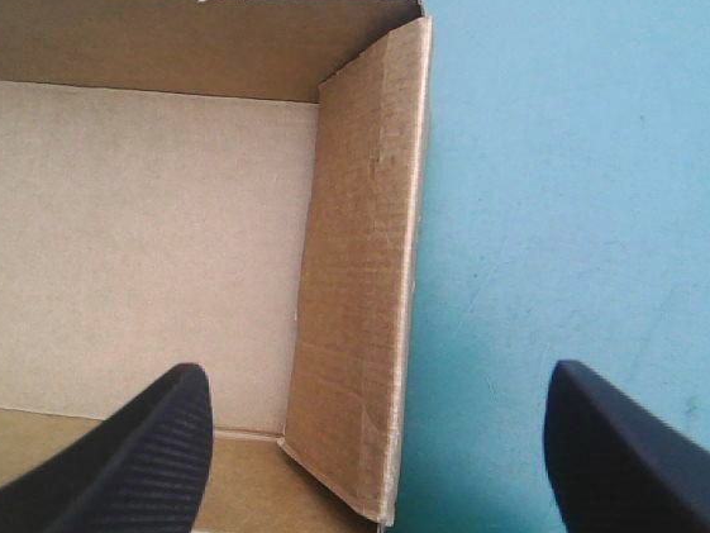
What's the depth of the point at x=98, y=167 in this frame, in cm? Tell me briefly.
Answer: Measured from the camera, the point at x=98, y=167 is 33.4 centimeters away.
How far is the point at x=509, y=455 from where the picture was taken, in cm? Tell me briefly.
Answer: The point at x=509, y=455 sits 31.0 centimeters from the camera.
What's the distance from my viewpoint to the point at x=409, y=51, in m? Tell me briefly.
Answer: Seen from the camera, the point at x=409, y=51 lies at a depth of 0.224 meters.
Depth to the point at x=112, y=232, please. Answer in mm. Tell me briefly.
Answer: From where the picture was taken, the point at x=112, y=232 is about 331 millimeters away.
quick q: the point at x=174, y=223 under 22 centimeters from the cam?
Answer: no
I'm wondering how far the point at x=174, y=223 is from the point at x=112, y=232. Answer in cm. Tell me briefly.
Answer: Straight-line distance, the point at x=112, y=232 to the point at x=174, y=223: 3.3 centimeters.
